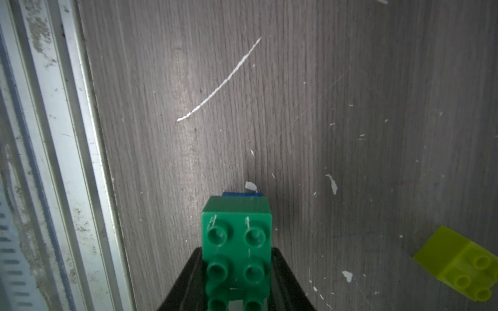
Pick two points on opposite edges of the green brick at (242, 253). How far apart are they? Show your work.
Physical span ≈ 3.1 cm
Opposite edges: (202, 253), (270, 253)
Span in the image = 270 - 202 = 68 px
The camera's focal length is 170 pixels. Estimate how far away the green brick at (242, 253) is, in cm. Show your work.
Distance from the camera = focal length × physical span / span in the image = 170 × 3.1 / 68 = 7.8 cm
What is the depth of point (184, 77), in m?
0.125
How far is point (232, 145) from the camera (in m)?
0.130
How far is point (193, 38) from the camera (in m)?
0.120
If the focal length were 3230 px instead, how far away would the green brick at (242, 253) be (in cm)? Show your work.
Distance from the camera = focal length × physical span / span in the image = 3230 × 3.1 / 68 = 147.2 cm
